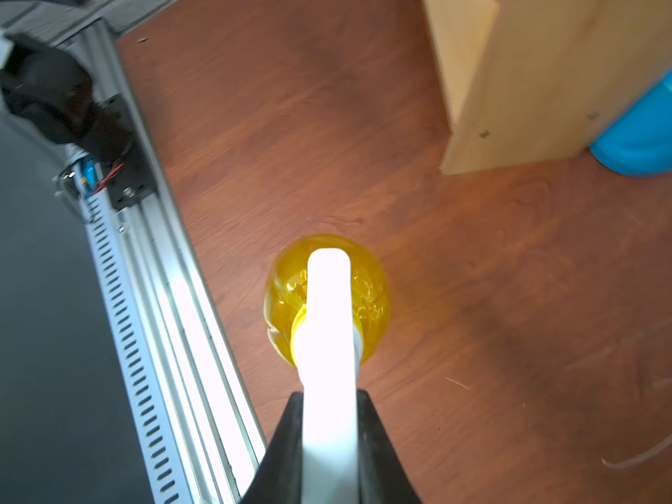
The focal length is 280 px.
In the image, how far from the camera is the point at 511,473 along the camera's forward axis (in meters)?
0.267

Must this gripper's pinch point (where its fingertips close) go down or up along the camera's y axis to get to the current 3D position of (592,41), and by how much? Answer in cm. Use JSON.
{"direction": "up", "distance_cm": 19.4}

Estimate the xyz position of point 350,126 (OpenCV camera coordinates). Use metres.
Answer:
(0.019, -0.161, 0.386)

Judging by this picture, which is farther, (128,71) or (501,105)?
(128,71)

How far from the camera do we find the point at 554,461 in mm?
264

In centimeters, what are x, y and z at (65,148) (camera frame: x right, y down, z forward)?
(-44.8, -16.0, 45.7)

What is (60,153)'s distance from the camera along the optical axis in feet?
1.504

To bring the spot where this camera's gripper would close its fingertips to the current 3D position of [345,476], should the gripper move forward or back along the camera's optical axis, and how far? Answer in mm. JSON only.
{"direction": "back", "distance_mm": 28}

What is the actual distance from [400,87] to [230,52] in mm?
287

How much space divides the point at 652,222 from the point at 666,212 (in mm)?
16

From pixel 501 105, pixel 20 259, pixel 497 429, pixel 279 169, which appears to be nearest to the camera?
pixel 501 105

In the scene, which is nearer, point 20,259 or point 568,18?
point 568,18

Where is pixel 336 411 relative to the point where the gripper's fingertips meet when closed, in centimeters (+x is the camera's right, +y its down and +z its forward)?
(0.1, -1.0, -2.0)

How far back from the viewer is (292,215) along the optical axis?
367 mm

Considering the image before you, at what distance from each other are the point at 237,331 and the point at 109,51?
552 mm

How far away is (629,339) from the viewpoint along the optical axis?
10.98 inches

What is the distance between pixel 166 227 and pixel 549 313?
18.72 inches

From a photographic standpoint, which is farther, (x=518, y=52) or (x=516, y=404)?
(x=516, y=404)

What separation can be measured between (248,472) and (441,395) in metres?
0.214

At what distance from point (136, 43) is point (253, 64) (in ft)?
0.818

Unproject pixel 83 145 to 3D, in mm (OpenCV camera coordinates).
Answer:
(-344, -136, 376)

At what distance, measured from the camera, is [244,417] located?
31.4cm

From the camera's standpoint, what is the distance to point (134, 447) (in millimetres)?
323

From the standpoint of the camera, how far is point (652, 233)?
297mm

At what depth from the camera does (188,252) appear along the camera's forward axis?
37.6 centimetres

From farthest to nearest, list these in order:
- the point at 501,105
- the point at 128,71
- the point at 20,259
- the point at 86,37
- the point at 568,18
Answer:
the point at 86,37, the point at 128,71, the point at 20,259, the point at 501,105, the point at 568,18

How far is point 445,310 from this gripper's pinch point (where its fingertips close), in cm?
24.6
